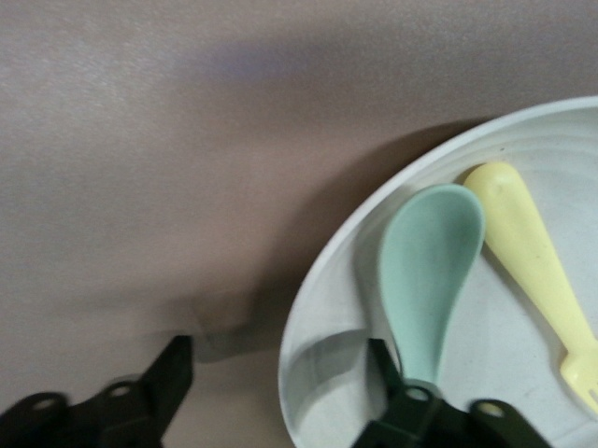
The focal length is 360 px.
For the fingertips to meet the plate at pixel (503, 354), what sideways, vertical and forward/back shift is required? Reply in plain English. To get to the plate: 11 cm right, 0 cm up and 1 cm forward.
